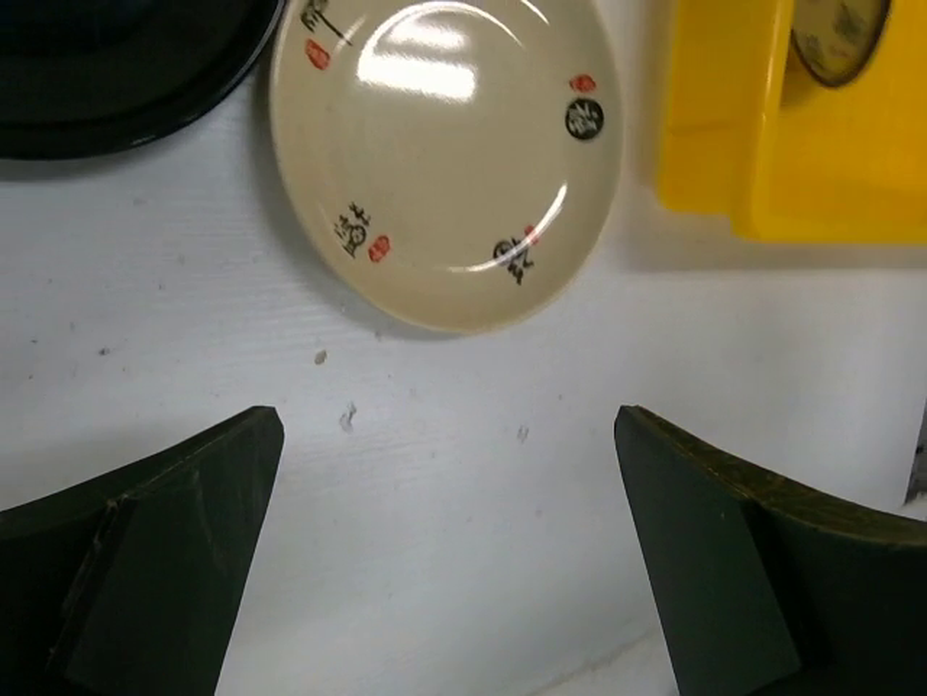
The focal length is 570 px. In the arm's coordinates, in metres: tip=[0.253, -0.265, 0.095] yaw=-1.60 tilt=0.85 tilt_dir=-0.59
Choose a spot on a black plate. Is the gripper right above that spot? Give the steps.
Black plate: pixel (105, 79)
Where the gripper would land: (342, 362)
Offset right in the image ≈ -0.069 m
Offset up in the image ≈ 0.090 m
Image right, in the arm's axes = (cos(yaw), sin(yaw)) = (cos(-1.60), sin(-1.60)) = (-0.029, -1.000)
Image up, in the arm's axes = (-sin(yaw), cos(yaw)) = (1.000, -0.029)
Move = offset right × image right + offset up × image up = -0.069 × (-0.029, -1.000) + 0.090 × (1.000, -0.029) = (0.092, 0.066) m
Goal = tip + move = (0.253, -0.265) + (0.092, 0.066) = (0.345, -0.199) m
Length of the move = √(0.092² + 0.066²) = 0.113 m
Lined up (within 0.02 m)? 0.113 ≥ 0.02, so no
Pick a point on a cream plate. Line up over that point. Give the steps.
Cream plate: pixel (449, 131)
Where the gripper would land: (342, 362)
Offset right in the image ≈ 0.046 m
Offset up in the image ≈ 0.087 m
Image right, in the arm's axes = (cos(yaw), sin(yaw)) = (cos(-1.60), sin(-1.60)) = (-0.029, -1.000)
Image up, in the arm's axes = (-sin(yaw), cos(yaw)) = (1.000, -0.029)
Move = offset right × image right + offset up × image up = 0.046 × (-0.029, -1.000) + 0.087 × (1.000, -0.029) = (0.086, -0.049) m
Goal = tip + move = (0.253, -0.265) + (0.086, -0.049) = (0.339, -0.314) m
Length of the move = √(0.086² + (-0.049)²) = 0.099 m
Lined up already (within 0.02 m)? 0.099 ≥ 0.02, so no
